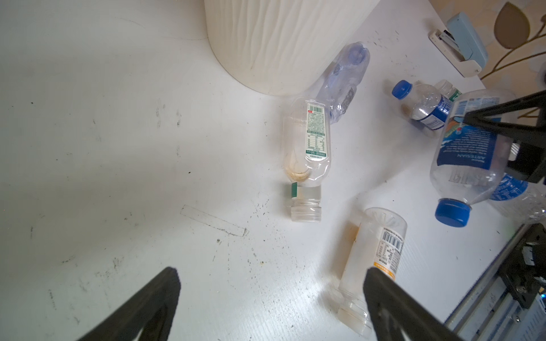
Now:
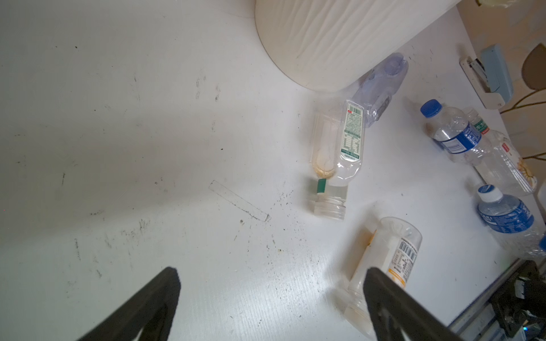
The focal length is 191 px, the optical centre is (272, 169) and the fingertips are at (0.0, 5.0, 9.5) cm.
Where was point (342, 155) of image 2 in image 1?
[308, 156]
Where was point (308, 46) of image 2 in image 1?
[257, 56]
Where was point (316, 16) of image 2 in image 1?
[254, 27]
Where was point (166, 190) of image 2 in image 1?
[136, 224]
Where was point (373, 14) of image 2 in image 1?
[305, 14]
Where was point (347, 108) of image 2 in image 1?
[307, 108]
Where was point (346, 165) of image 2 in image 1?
[314, 165]
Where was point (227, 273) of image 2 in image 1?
[209, 295]
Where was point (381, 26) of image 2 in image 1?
[317, 23]
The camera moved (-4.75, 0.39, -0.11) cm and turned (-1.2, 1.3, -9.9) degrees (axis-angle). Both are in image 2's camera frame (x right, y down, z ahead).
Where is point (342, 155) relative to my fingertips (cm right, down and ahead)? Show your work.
Same point in image 1: (308, 156)
Lens distortion: small
Without the rotation = (308, 156) rotated by (1.2, -1.3, 9.9) degrees = (306, 158)
Shift in x = 306 - 342 = -36 px
Pixels from centre = 306 - 272 = 34 px
Depth = (focal length · move right - pixels from centre · move ahead) / shift = (191 · (-4.75) - 34 · (-0.11)) / (-36) = (-907.25 - (-3.74)) / (-36) = -903.51 / (-36) = 25.1 cm
Right of the camera = (x - centre x) · depth / focal length = (342 - 272) · 25.1 / 191 = 9.2 cm
Down from the camera = (y - centre y) · depth / focal length = (155 - 169) · 25.1 / 191 = -1.8 cm
Offset = (right, down, depth) - fingertips = (9.2, -1.8, 25.1) - (0.0, 5.0, 9.5) = (9.2, -6.8, 15.6) cm
Between the fingers? no
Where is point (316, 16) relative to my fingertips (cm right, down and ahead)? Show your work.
Same point in image 1: (254, 27)
Lens distortion: small
Without the rotation = (254, 27) rotated by (1.2, -1.3, 9.9) degrees = (275, 19)
Shift in x = 275 - 316 = -41 px
Pixels from centre = 275 - 272 = 3 px
Depth = (focal length · move right - pixels from centre · move ahead) / shift = (191 · (-4.75) - 3 · (-0.11)) / (-41) = (-907.25 - (-0.33)) / (-41) = -906.92 / (-41) = 22.1 cm
Right of the camera ≈ 5.1 cm
Down from the camera ≈ -16.7 cm
Offset = (right, down, depth) - fingertips = (5.1, -16.7, 22.1) - (0.0, 5.0, 9.5) = (5.1, -21.7, 12.6) cm
Between the fingers? no
